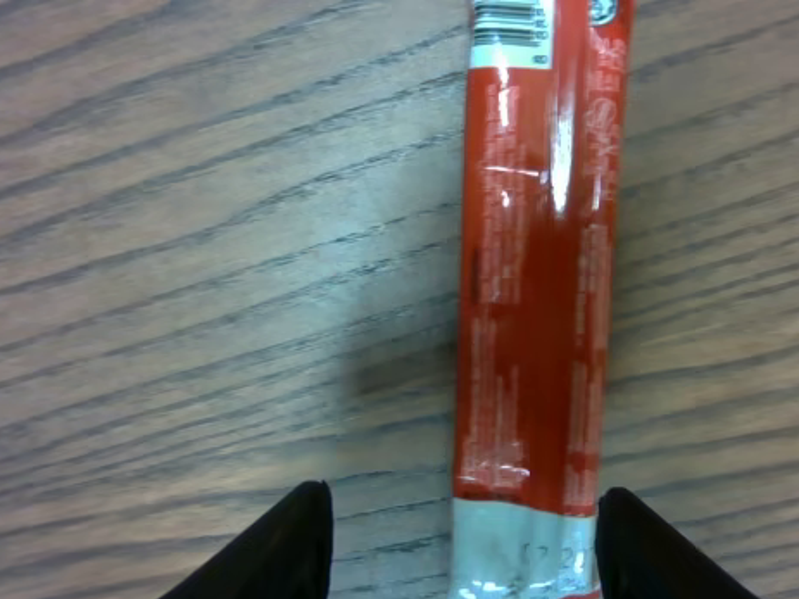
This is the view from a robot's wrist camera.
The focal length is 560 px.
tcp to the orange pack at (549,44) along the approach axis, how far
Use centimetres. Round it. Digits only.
4

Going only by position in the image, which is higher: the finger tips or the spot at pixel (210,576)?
the finger tips

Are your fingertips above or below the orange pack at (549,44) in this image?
below

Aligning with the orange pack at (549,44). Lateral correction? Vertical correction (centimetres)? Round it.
right by 1, up by 7

